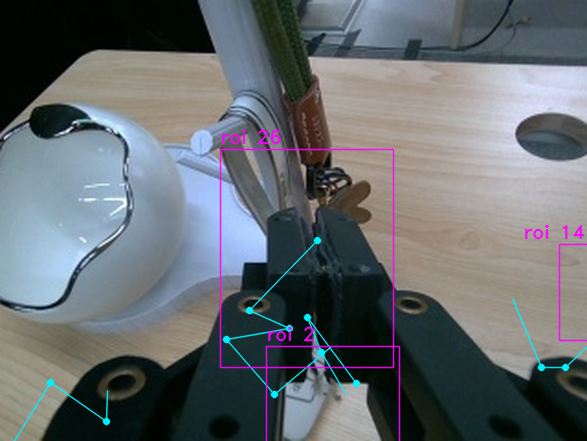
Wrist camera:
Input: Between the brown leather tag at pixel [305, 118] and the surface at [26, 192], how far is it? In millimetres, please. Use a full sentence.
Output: Between the surface at [26, 192] and the brown leather tag at pixel [305, 118], the distance is 219 mm.
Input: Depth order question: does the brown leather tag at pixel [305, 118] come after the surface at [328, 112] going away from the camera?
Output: No.
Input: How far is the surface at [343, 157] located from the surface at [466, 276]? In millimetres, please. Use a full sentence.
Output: The segment joining the surface at [343, 157] and the surface at [466, 276] has a length of 131 mm.
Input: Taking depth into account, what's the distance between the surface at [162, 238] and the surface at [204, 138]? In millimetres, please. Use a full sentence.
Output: The Euclidean distance from the surface at [162, 238] to the surface at [204, 138] measures 129 mm.
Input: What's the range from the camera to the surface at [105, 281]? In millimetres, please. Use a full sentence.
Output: The depth at the surface at [105, 281] is 204 mm.
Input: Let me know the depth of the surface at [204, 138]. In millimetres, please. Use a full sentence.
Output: In this image, the depth of the surface at [204, 138] is roughly 108 mm.
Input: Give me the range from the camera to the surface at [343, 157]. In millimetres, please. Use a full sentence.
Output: The surface at [343, 157] sits 322 mm from the camera.
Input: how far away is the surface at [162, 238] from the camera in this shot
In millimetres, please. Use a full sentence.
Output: Relative to the camera, the surface at [162, 238] sits at a depth of 223 mm.
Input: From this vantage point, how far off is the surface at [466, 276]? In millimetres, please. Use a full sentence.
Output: Measured from the camera, the surface at [466, 276] is 245 mm away.
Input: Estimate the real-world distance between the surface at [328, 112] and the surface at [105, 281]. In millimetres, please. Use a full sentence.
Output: Taking depth into account, the surface at [328, 112] and the surface at [105, 281] are 239 mm apart.
